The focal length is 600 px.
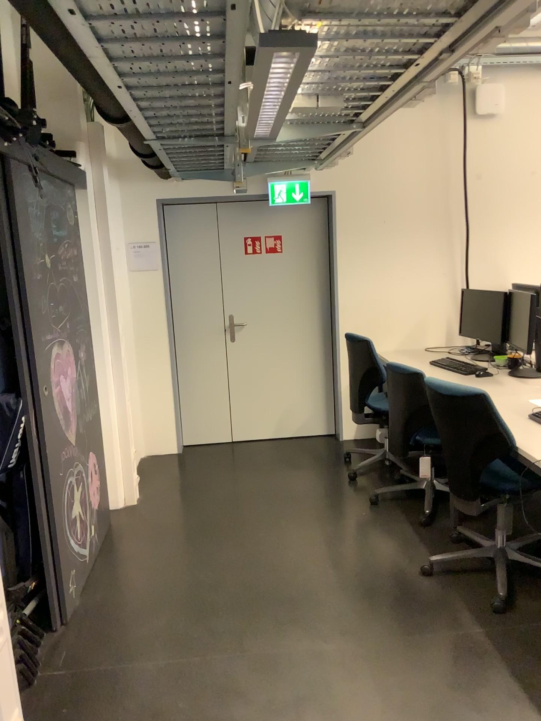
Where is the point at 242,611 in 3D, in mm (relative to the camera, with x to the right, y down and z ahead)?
(-121, 1159, 2684)

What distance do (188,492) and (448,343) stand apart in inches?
95.1

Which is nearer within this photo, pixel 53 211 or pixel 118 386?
pixel 53 211

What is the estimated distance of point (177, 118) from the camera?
2285mm

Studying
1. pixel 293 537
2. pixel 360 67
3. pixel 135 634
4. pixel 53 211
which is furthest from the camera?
pixel 293 537

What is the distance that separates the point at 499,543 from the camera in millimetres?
2678

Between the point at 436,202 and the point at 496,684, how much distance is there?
3.53 metres

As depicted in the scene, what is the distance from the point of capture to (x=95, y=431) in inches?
136

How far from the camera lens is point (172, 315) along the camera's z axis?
4848 mm

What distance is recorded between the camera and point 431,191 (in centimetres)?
470

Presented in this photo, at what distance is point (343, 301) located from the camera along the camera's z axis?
4.80m

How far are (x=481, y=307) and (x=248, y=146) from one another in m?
2.17

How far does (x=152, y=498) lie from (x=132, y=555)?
0.73m

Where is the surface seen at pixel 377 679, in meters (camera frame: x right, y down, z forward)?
(0.40, 1.22, 2.24)

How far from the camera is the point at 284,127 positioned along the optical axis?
247 centimetres

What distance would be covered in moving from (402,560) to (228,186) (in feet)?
9.58

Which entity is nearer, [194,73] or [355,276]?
[194,73]

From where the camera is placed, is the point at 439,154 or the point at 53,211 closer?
the point at 53,211

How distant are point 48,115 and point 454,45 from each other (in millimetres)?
2503

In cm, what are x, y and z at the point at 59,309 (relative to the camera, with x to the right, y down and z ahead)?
(-100, -20, 285)

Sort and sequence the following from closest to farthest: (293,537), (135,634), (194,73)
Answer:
1. (194,73)
2. (135,634)
3. (293,537)

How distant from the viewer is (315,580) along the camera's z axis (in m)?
2.91

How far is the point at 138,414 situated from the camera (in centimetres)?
456
